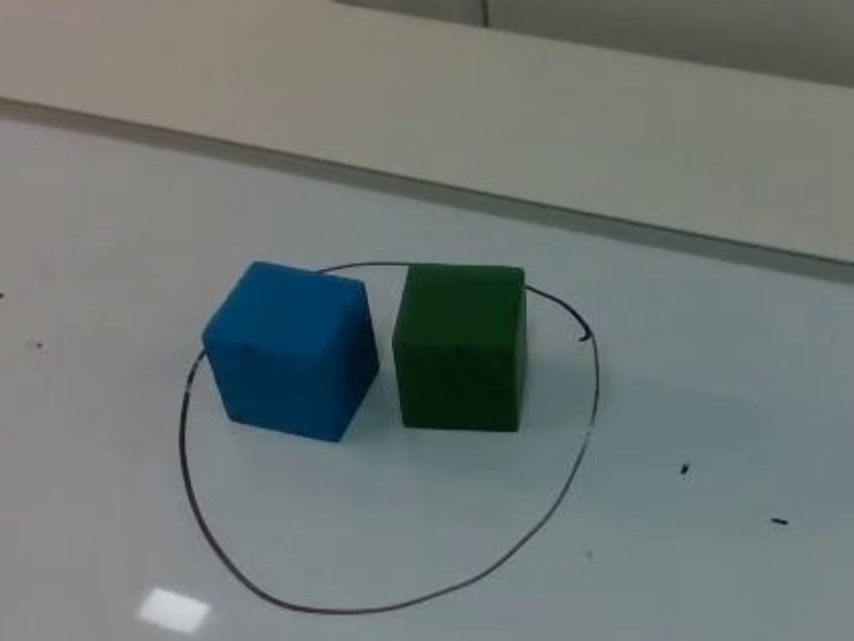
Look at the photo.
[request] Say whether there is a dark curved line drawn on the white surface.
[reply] Yes, a dark curved line is drawn on the white surface.
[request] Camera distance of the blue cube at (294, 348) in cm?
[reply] About 47.5 centimetres.
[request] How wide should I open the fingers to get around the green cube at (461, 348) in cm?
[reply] About 5.2 centimetres.
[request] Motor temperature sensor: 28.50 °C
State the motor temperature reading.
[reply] 28.50 °C
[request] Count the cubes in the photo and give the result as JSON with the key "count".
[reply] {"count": 2}
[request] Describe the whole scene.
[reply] A blue cube and a green cube sit side by side on a white surface, near the top of a roughly circular dark line drawn on it. A few small dark marks are scattered around the surface, and a bright reflection shows near the bottom left. A pale strip runs across the top of the view behind a grey edge.
